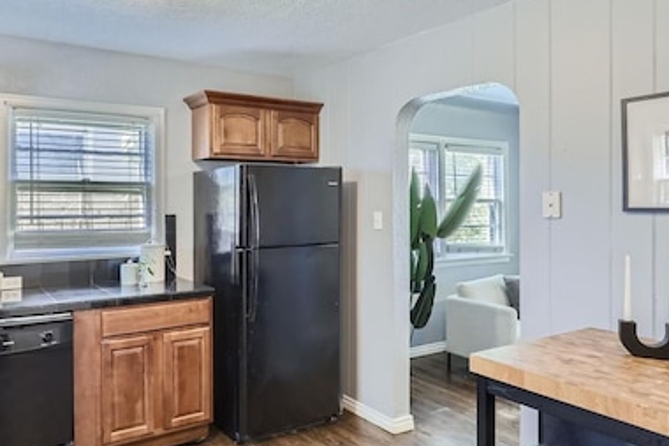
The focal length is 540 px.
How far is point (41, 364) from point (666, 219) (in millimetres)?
2887

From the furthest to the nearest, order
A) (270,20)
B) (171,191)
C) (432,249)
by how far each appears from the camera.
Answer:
(432,249)
(171,191)
(270,20)

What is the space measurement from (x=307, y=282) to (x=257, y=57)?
161 cm

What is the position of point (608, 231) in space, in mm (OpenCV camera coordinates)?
(1149, 30, 2515)

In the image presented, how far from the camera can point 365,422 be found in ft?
12.3

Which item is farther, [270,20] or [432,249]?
[432,249]

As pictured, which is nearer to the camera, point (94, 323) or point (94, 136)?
point (94, 323)

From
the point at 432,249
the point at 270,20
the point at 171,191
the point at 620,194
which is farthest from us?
the point at 432,249

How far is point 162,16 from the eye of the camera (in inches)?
109

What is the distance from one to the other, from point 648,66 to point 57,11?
9.07ft

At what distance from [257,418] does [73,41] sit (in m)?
2.62

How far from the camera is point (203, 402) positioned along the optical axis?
3.22 metres

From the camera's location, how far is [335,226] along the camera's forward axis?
11.9 ft

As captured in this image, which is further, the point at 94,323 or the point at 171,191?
the point at 171,191

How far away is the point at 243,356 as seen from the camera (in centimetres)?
325

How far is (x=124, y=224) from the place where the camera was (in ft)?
11.4

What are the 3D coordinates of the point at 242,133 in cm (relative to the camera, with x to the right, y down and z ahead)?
(-65, -62, 364)

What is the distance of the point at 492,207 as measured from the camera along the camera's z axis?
5.93m

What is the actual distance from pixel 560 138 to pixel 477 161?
3168 millimetres

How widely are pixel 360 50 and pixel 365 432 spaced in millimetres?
2493

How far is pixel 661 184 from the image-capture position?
2326 millimetres

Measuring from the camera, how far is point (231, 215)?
3265 millimetres

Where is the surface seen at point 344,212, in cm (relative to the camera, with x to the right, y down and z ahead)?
(5, -8, 391)
